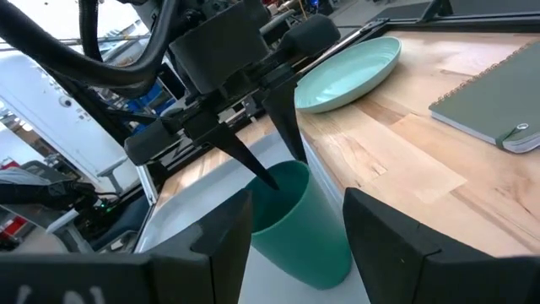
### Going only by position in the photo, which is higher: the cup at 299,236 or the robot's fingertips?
the robot's fingertips

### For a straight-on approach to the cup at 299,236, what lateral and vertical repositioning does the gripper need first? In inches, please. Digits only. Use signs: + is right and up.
+0.4, -3.1

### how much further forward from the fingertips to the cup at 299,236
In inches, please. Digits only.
3.0

